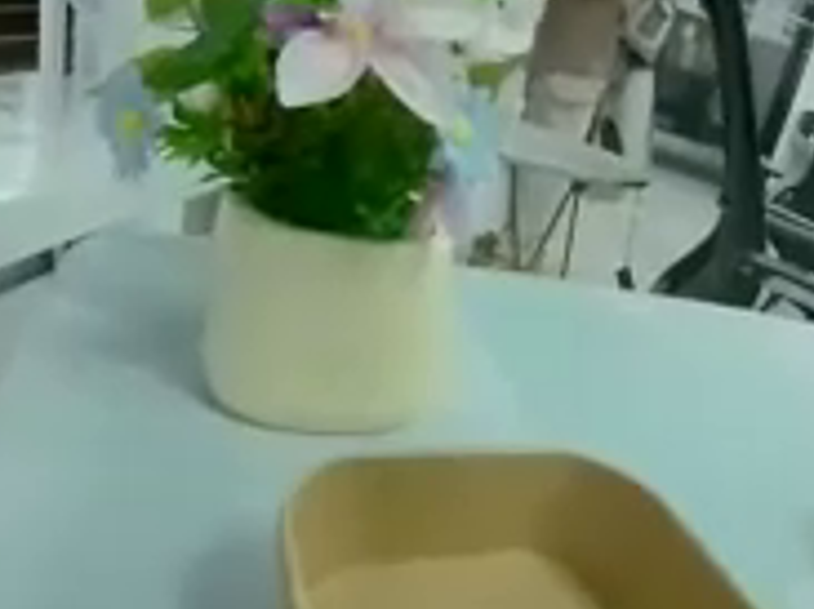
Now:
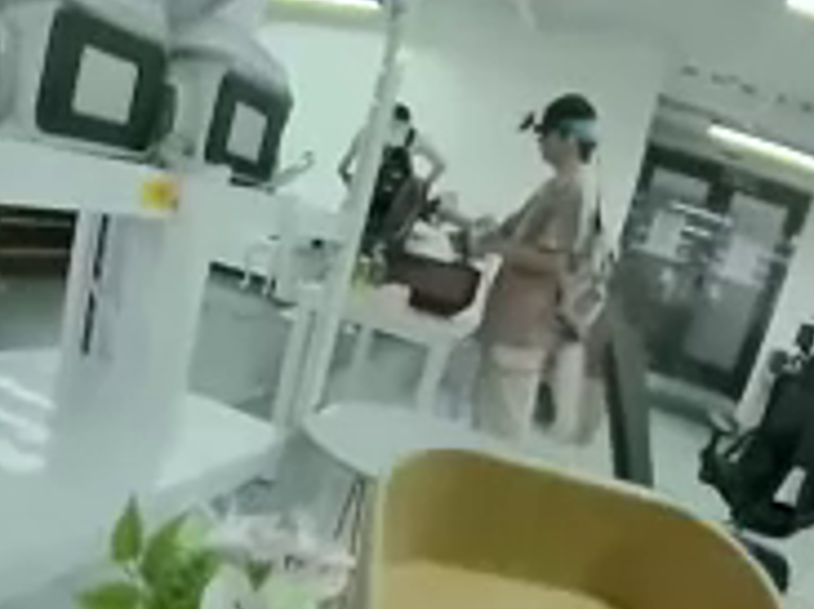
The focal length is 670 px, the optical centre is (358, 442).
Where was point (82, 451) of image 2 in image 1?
[77, 134]
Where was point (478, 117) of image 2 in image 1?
out of view
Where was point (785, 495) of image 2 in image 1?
out of view
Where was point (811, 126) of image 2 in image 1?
out of view
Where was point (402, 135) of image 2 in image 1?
out of view
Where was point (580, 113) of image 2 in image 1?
out of view
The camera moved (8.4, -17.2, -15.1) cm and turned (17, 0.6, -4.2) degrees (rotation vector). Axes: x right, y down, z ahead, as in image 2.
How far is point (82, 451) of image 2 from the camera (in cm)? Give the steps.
Match in image 1: (77, 134)
Lens distortion: too large to triangulate
Depth ≈ 93.3 cm
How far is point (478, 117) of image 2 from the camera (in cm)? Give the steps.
Match in image 1: out of view, so can't triangulate
Depth ≈ 439.3 cm
